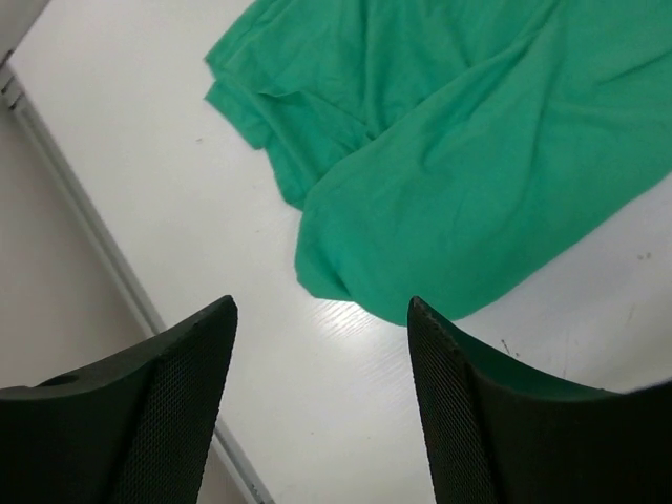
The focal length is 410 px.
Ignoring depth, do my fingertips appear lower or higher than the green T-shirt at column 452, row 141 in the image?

Lower.

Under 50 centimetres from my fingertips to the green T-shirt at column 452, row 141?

Yes.

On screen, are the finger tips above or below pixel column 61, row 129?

Below.

